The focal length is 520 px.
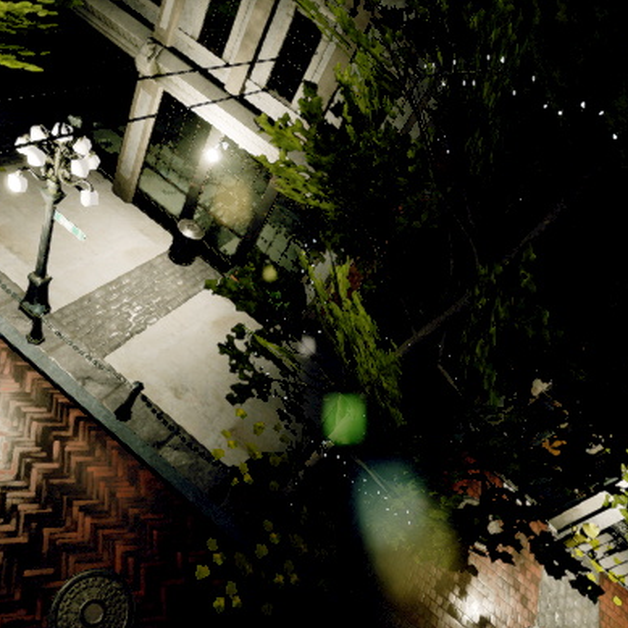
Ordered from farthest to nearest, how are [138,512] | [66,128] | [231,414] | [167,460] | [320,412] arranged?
[320,412] > [231,414] > [167,460] > [138,512] > [66,128]

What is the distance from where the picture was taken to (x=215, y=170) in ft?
34.6

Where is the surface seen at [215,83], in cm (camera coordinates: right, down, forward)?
(-185, -429, 942)

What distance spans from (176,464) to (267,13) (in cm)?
753

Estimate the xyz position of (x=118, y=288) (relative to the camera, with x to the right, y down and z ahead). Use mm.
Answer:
(-3907, -518, 10041)

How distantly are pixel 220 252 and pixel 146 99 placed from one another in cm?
351

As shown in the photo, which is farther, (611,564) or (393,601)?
(611,564)

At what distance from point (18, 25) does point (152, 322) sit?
17.2 feet

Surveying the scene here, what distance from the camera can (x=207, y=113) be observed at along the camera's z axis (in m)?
9.75

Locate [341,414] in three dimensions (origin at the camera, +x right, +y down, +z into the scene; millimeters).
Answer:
(362, 1410, 7368)

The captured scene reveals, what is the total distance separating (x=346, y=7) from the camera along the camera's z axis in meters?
7.95

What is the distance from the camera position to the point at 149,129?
421 inches

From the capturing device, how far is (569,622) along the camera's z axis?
32.0ft

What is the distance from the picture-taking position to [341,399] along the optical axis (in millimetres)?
7451

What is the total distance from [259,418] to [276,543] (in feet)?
7.32

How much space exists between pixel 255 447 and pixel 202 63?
719 cm

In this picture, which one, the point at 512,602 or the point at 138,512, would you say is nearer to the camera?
the point at 138,512

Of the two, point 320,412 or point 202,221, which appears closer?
point 320,412

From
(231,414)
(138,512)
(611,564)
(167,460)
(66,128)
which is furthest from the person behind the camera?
(611,564)

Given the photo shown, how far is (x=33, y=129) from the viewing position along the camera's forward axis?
22.0 ft

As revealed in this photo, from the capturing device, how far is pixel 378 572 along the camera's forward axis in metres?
8.64

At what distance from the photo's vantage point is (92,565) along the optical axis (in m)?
6.84

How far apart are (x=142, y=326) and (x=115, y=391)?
1.57m
